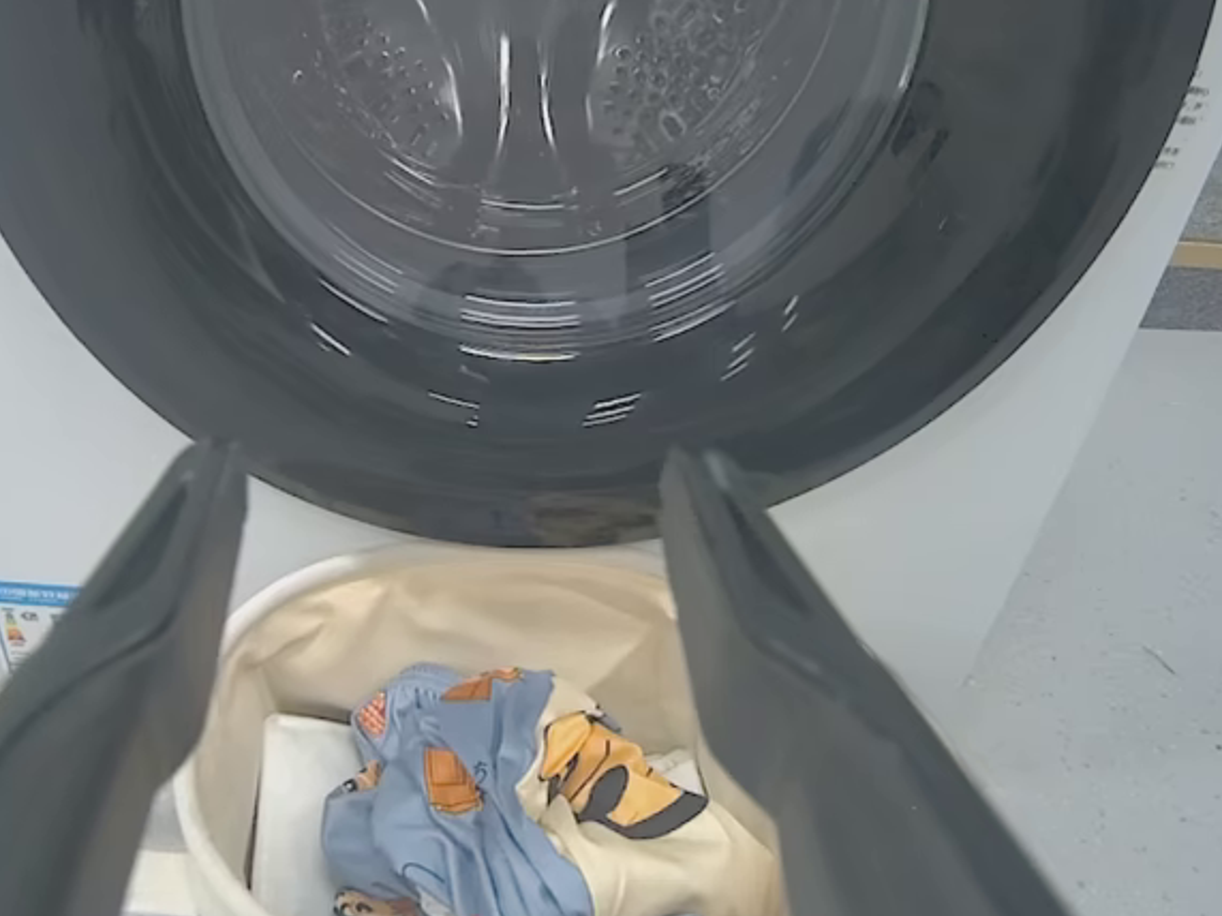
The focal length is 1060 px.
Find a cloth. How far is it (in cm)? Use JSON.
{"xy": [467, 899], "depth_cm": 42.7}
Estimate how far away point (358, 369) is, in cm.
49.7
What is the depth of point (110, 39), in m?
0.43
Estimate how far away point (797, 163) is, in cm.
46.6
